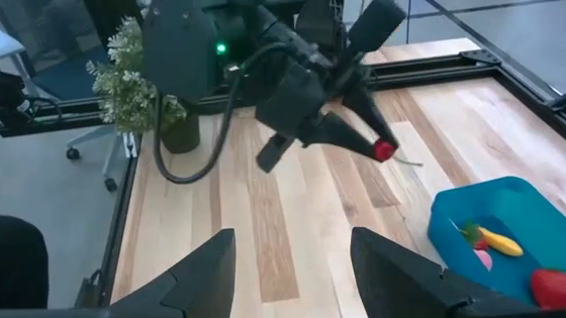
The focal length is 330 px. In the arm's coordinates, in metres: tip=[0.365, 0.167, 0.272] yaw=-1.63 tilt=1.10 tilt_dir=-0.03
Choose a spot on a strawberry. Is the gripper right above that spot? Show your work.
Strawberry: pixel (555, 286)
Spot straight below the gripper: below the image
Offset right in the image ≈ 0.295 m
Offset up in the image ≈ 0.097 m
Image right, in the arm's axes = (cos(yaw), sin(yaw)) = (cos(-1.63), sin(-1.63)) = (-0.059, -0.998)
Image up, in the arm's axes = (-sin(yaw), cos(yaw)) = (0.998, -0.059)
Move = offset right × image right + offset up × image up = 0.295 × (-0.059, -0.998) + 0.097 × (0.998, -0.059) = (0.079, -0.300) m
Goal = tip + move = (0.365, 0.167) + (0.079, -0.300) = (0.444, -0.133) m
Length of the move = √(0.079² + (-0.300)²) = 0.310 m
Lined up (within 0.02 m)? 0.310 ≥ 0.02, so no
